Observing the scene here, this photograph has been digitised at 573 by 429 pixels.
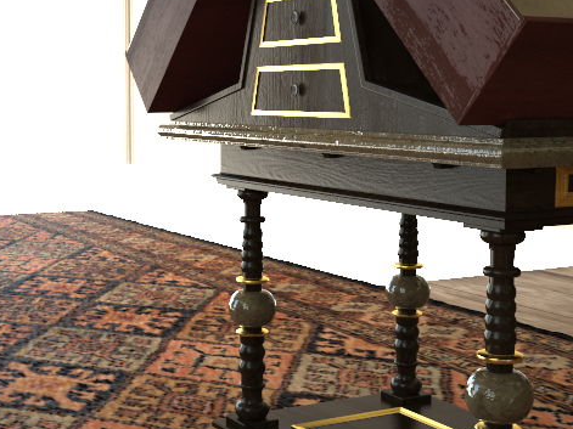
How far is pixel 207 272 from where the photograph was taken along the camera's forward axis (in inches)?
299

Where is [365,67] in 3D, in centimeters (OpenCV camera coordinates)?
(19, -35, 260)

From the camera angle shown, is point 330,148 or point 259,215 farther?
point 259,215

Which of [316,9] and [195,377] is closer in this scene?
[316,9]

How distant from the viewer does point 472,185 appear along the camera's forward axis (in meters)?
2.48

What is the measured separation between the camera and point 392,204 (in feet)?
8.90

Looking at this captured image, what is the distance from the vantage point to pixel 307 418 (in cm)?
365

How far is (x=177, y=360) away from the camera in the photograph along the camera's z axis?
5.12 meters

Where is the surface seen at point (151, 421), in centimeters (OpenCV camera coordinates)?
(-52, 80, 418)

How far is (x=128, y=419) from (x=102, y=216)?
272 inches

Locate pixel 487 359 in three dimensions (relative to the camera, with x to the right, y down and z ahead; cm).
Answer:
(46, 33, 250)

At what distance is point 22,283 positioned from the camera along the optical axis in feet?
23.3

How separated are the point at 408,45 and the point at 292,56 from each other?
63 centimetres

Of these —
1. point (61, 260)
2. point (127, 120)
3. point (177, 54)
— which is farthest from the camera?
point (127, 120)

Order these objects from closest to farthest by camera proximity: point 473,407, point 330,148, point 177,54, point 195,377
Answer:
point 473,407 → point 330,148 → point 177,54 → point 195,377

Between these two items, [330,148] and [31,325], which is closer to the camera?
[330,148]

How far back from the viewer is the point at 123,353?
5237 mm

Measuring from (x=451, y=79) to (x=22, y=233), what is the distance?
7.88 m

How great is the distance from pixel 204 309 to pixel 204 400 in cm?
188

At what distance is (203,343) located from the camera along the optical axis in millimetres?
5468

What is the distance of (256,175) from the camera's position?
3.32m

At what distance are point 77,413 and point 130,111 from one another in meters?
15.3

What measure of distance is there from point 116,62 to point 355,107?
1726cm
